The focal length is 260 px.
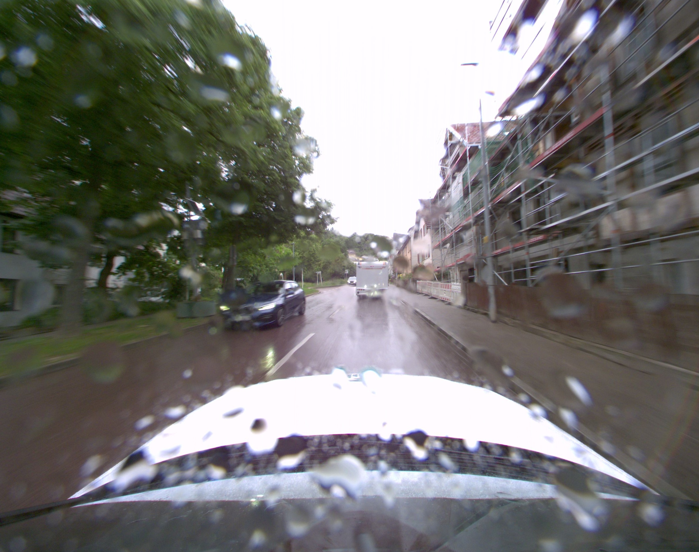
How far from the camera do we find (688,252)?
17.6ft

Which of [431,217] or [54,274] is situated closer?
[54,274]

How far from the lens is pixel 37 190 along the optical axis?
15.9 ft

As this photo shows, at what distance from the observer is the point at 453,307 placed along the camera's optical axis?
1123cm

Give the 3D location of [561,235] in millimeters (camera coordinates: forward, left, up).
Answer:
(8496, -6713, 1263)

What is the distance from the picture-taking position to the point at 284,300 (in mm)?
8732

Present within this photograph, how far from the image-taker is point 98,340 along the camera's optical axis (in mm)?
5540

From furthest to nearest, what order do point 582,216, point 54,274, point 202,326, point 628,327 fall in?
1. point 54,274
2. point 202,326
3. point 582,216
4. point 628,327

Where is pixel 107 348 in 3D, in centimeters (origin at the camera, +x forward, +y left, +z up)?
(524, 496, -145)

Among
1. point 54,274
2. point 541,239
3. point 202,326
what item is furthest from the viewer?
point 54,274

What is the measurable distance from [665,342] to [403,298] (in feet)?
45.5

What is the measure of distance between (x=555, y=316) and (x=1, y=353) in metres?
10.3

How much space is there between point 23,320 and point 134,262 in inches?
200

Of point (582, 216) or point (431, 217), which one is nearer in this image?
point (582, 216)

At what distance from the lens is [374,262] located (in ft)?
58.1

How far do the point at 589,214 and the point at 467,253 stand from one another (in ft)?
35.4

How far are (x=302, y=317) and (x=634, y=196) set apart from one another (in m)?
9.49

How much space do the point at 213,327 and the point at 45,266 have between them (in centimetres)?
1286

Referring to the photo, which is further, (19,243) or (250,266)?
(250,266)

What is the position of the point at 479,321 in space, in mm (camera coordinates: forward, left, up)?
(7760, -3714, -1390)

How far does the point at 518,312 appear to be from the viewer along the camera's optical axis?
6.95 metres

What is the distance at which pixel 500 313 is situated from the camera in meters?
7.90

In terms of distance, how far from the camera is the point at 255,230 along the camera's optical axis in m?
12.9
